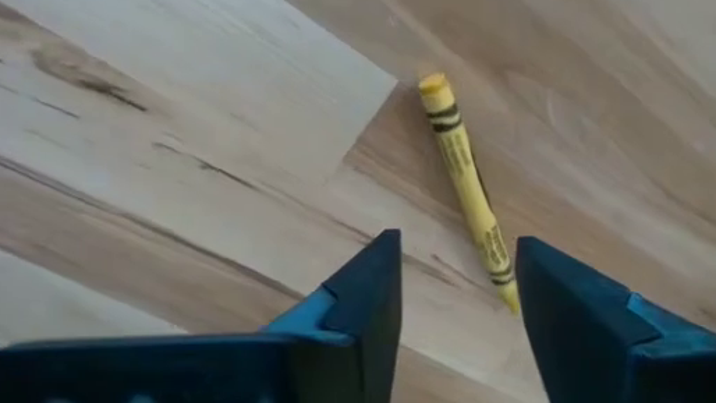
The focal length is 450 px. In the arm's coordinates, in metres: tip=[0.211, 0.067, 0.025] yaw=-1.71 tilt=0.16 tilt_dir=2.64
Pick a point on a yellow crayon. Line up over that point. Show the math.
Yellow crayon: at (439, 102)
Spot straight below the gripper: (468, 179)
Offset right in the picture: about -0.009 m
Offset up in the picture: about 0.025 m
Picture right, in the arm's axes = (cos(yaw), sin(yaw)) = (cos(-1.71), sin(-1.71)) = (-0.139, -0.990)
Picture up, in the arm's axes = (-sin(yaw), cos(yaw)) = (0.990, -0.139)
Move = offset right * picture right + offset up * picture up = -0.009 * (-0.139, -0.990) + 0.025 * (0.990, -0.139) = (0.026, 0.005) m
Goal = tip + move = (0.211, 0.067) + (0.026, 0.005) = (0.237, 0.072) m
Length of the move = sqrt(0.026^2 + 0.005^2) = 0.026 m
Lined up to begin with (within 0.02 m)? 0.026 >= 0.02, so no
